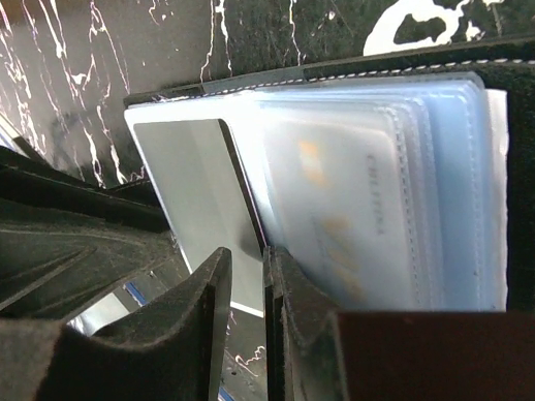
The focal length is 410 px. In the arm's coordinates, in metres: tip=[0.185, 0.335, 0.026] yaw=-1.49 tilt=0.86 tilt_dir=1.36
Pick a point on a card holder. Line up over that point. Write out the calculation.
Card holder: at (533, 67)
Where the gripper would land: (258, 247)
Offset right in the image ≈ 0.064 m
Offset up in the image ≈ 0.083 m
Image right, in the arm's axes = (cos(yaw), sin(yaw)) = (cos(-1.49), sin(-1.49)) = (0.081, -0.997)
Image up, in the arm's axes = (-sin(yaw), cos(yaw)) = (0.997, 0.081)
Move = offset right · image right + offset up · image up = 0.064 · (0.081, -0.997) + 0.083 · (0.997, 0.081) = (0.088, -0.057) m
Goal = tip + move = (0.185, 0.335) + (0.088, -0.057) = (0.273, 0.278) m
Length of the move = √(0.088² + (-0.057)²) = 0.105 m
Lined up to begin with (within 0.02 m)? 0.105 ≥ 0.02, so no
